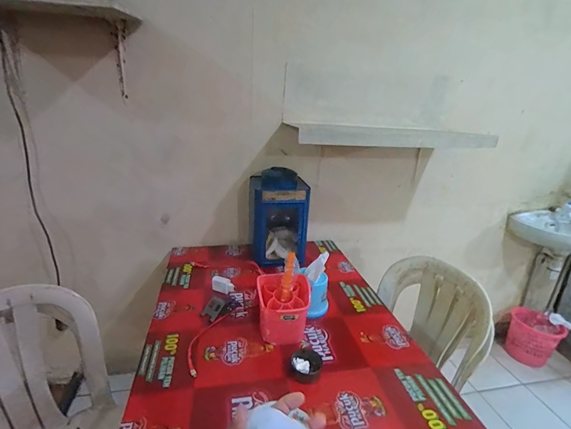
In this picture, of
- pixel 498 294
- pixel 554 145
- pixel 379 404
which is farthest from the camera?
pixel 498 294

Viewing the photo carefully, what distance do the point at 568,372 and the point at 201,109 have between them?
276.9 centimetres

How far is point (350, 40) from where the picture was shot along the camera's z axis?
1.505 metres

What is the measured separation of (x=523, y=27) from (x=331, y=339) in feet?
5.849

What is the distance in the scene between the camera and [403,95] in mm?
1589

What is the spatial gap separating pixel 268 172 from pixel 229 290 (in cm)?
53.1

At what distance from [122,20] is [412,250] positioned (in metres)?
1.768

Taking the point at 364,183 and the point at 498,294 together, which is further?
the point at 498,294

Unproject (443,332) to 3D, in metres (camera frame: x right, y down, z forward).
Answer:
(0.573, 0.428, 1.120)

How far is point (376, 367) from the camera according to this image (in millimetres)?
869

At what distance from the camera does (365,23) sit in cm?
150.4

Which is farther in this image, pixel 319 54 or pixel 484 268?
pixel 484 268

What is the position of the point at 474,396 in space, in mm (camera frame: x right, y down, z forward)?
(1098, 1055, 1788)

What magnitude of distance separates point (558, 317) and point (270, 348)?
2.180 metres

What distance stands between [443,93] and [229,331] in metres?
1.495

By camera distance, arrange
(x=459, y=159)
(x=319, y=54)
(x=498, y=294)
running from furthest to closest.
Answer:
(x=498, y=294)
(x=459, y=159)
(x=319, y=54)

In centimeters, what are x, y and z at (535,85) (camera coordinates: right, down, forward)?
(131.4, -67.6, 165.3)

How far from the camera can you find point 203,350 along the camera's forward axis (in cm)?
89.1

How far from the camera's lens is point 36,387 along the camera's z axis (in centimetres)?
97.5

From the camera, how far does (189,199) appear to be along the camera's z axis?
59.23 inches

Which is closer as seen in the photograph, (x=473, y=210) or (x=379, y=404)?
(x=379, y=404)

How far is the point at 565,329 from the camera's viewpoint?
1953mm

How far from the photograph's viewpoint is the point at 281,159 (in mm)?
1502
